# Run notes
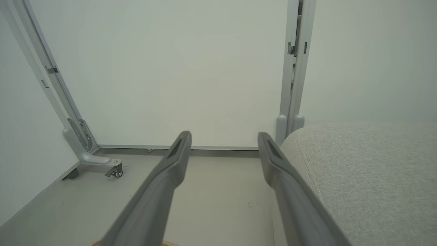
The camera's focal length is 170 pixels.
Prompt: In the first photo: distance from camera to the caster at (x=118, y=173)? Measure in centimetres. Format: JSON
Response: {"answer_cm": 77.8}

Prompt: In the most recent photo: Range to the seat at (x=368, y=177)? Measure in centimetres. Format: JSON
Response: {"answer_cm": 22.9}

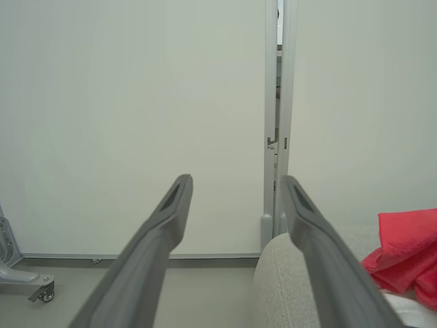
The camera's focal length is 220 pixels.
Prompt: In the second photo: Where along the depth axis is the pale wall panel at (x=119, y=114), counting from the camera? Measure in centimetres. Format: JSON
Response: {"answer_cm": 70.0}

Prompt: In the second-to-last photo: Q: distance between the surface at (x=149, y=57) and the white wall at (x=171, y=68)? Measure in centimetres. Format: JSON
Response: {"answer_cm": 9.1}

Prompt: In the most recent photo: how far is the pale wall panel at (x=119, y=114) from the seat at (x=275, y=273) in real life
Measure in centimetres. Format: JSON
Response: {"answer_cm": 61.7}

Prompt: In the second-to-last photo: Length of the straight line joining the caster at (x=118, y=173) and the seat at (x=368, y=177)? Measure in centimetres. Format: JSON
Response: {"answer_cm": 88.7}

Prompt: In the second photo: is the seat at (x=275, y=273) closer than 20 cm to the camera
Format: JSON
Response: {"answer": false}

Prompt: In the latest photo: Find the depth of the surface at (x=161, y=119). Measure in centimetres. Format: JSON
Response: {"answer_cm": 69.7}

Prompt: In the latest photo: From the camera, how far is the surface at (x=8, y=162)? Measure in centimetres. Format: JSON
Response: {"answer_cm": 76.8}

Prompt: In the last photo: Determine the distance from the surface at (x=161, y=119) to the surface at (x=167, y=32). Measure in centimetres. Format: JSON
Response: {"answer_cm": 24.5}

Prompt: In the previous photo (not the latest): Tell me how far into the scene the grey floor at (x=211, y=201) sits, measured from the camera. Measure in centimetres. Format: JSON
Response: {"answer_cm": 62.5}

